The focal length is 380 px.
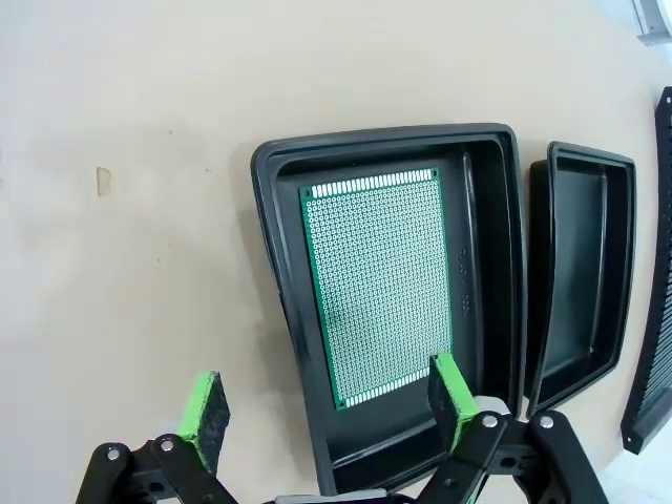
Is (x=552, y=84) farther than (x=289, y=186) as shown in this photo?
Yes

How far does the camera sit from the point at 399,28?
177 mm

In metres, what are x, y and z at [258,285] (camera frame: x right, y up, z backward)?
(-0.034, -0.013, -0.169)

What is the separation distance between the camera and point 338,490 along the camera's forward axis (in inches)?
7.03

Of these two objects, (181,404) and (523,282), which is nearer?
(181,404)

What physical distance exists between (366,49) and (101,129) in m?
0.131

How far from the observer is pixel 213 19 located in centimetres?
14.3

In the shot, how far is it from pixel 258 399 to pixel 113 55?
0.573ft

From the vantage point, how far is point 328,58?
0.166 meters

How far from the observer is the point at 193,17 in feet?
0.456

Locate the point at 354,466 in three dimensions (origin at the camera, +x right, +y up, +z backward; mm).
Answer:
(11, -120, -194)

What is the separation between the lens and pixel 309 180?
6.72 inches

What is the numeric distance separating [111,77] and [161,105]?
0.090ft

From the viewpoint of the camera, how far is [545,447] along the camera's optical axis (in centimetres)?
8.2

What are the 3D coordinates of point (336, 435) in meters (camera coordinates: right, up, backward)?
(0.001, -0.099, -0.195)

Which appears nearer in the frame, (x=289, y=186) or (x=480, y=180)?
(x=289, y=186)

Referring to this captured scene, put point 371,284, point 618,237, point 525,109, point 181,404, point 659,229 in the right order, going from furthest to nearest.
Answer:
1. point 659,229
2. point 618,237
3. point 525,109
4. point 371,284
5. point 181,404

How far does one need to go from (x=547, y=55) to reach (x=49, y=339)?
13.92 inches

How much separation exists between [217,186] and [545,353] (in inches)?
8.49

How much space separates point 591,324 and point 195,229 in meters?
0.323

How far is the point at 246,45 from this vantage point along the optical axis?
15.0 cm

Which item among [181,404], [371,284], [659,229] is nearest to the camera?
[181,404]

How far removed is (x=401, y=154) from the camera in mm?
177
